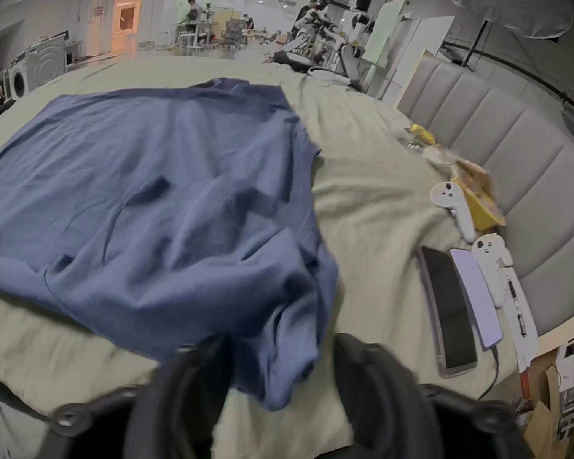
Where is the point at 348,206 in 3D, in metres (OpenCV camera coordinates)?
(0.077, -0.029, 0.263)

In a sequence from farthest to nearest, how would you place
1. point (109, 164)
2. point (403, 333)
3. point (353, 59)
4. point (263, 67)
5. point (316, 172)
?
point (353, 59) > point (263, 67) > point (316, 172) > point (109, 164) > point (403, 333)

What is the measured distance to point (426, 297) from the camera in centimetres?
20.9

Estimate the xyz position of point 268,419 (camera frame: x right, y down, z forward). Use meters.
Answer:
(-0.012, 0.131, 0.110)

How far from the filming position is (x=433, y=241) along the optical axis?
11.00 inches

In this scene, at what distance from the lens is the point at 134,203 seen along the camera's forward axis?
0.580 feet

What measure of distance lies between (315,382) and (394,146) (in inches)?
20.65

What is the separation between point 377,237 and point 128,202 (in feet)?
0.902

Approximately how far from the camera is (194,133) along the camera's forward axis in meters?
0.270

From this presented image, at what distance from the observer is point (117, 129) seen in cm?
24.6

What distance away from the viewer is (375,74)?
301.7 centimetres

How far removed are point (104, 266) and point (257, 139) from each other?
0.825ft

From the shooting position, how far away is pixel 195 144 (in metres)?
0.247

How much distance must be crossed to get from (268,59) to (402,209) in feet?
16.449

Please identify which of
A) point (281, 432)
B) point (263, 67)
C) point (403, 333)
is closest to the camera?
point (281, 432)

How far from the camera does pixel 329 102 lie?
558 mm

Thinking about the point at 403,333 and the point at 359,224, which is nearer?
the point at 403,333

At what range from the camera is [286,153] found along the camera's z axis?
10.81 inches

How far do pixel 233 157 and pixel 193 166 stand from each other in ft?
0.177

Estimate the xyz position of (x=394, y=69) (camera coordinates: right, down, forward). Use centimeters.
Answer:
(160.7, -242.3, 241.5)

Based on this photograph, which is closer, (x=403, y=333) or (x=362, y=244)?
(x=403, y=333)

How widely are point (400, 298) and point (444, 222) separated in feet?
0.741

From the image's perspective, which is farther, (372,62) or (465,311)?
(372,62)
